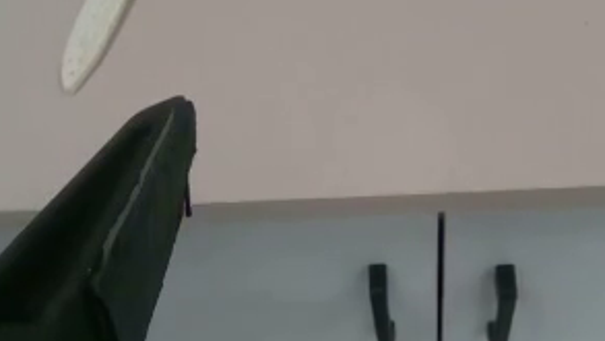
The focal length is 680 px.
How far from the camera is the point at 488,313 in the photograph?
0.475 m

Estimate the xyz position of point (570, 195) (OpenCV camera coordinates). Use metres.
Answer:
(0.144, 0.013, 0.348)

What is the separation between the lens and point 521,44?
412 millimetres

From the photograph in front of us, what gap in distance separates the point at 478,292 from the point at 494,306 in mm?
27

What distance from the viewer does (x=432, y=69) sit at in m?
0.409

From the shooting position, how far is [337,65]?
42.0 centimetres

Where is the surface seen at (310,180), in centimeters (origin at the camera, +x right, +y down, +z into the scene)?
(0.6, 0.5, 37.0)

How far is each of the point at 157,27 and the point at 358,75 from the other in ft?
0.468

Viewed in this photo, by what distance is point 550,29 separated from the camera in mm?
416

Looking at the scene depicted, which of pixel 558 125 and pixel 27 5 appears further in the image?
pixel 27 5

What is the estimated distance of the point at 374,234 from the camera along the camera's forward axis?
1.299ft

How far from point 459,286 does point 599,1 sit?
214mm

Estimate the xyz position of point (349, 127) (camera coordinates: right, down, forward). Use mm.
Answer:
(28, -25, 390)

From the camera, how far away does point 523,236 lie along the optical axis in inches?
15.36

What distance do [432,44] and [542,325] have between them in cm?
22.6

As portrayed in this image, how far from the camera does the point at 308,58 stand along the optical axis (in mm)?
427

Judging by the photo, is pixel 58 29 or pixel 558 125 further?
pixel 58 29

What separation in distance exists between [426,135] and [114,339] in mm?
300

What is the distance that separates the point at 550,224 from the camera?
37.8 cm

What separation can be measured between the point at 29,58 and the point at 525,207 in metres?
0.324
